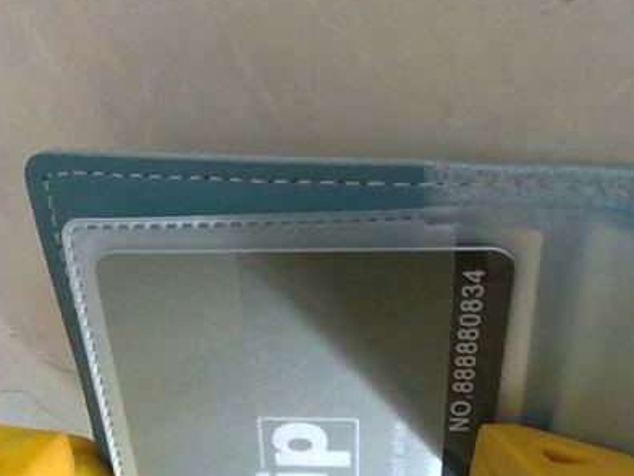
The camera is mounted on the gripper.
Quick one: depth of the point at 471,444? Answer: around 94 millimetres
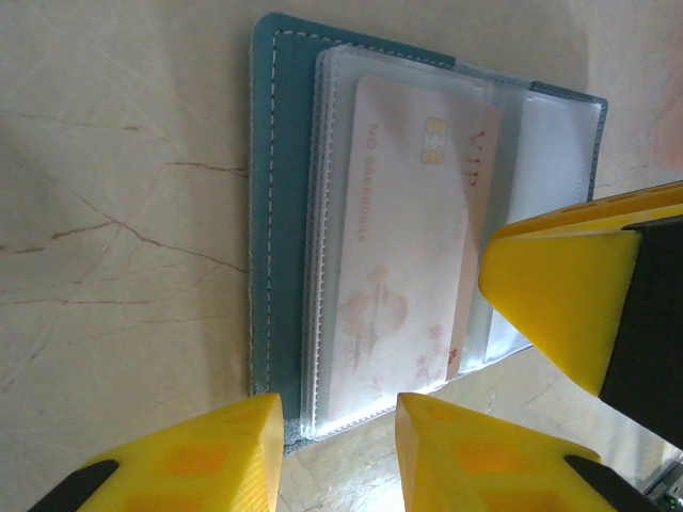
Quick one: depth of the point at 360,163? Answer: around 95 millimetres
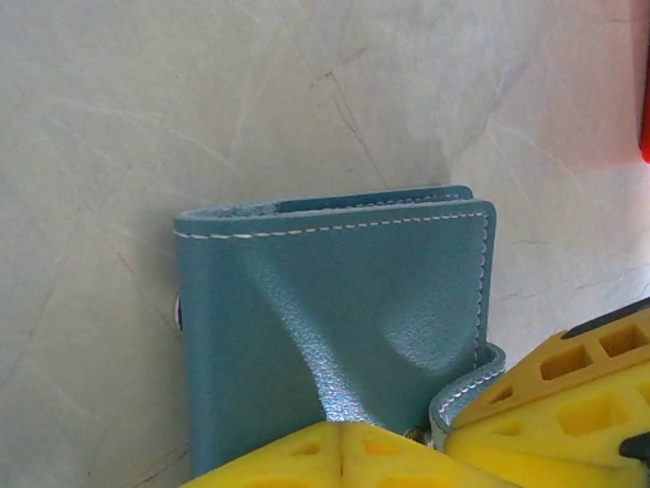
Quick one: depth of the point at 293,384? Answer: around 84 millimetres
